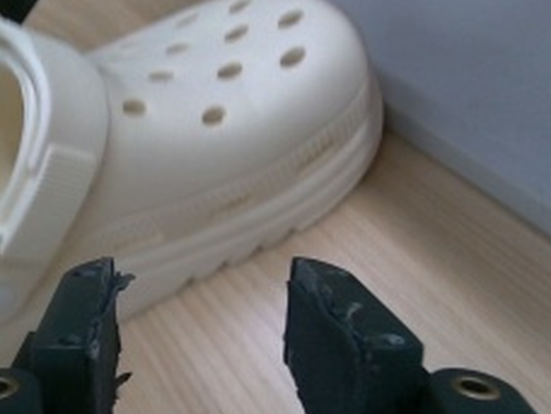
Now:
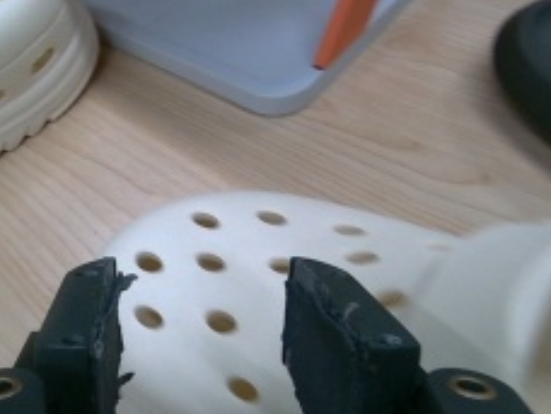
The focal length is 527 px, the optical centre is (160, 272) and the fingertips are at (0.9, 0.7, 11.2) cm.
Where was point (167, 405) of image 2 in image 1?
out of view
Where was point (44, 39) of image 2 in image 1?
[327, 132]
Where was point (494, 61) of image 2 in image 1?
out of view
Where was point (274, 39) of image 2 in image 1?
out of view
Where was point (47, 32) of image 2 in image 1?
[333, 123]
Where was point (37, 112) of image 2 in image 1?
[284, 222]
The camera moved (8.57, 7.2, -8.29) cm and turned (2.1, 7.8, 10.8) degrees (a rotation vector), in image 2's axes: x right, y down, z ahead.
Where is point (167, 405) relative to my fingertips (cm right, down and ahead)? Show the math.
Match in image 1: out of view, so can't triangulate
Depth ≈ 16.0 cm
Right of the camera = (x − centre x) × depth ÷ focal length = (167 − 160) × 16.0 ÷ 527 = 0.2 cm
Down from the camera = (y − centre y) × depth ÷ focal length = (405 − 272) × 16.0 ÷ 527 = 4.0 cm
Offset = (right, down, depth) − fingertips = (0.2, 4.0, 16.0) − (0.9, 0.7, 11.2) = (-0.7, 3.3, 4.8) cm
Between the fingers? no
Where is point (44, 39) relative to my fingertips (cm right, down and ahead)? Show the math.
Match in image 1: (327, 132)
Lens distortion: small
Corrected for the turn = (327, 132) rotated by (-2.1, -7.8, -10.8) degrees = (224, 135)
Shift in x = 224 − 44 = 180 px
Pixels from centre = 224 − 160 = 64 px
Depth = (focal length × move right − pixels from centre × move ahead) ÷ shift = (527 × 8.57 − 64 × (-8.29)) ÷ 180 = (4516.39 − (-530.56)) ÷ 180 = 5046.95 ÷ 180 = 28.0 cm
Right of the camera = (x − centre x) × depth ÷ focal length = (44 − 160) × 28.0 ÷ 527 = -6.2 cm
Down from the camera = (y − centre y) × depth ÷ focal length = (39 − 272) × 28.0 ÷ 527 = -12.4 cm
Offset = (right, down, depth) − fingertips = (-6.2, -12.4, 28.0) − (0.9, 0.7, 11.2) = (-7.1, -13.1, 16.8) cm
Between the fingers? no
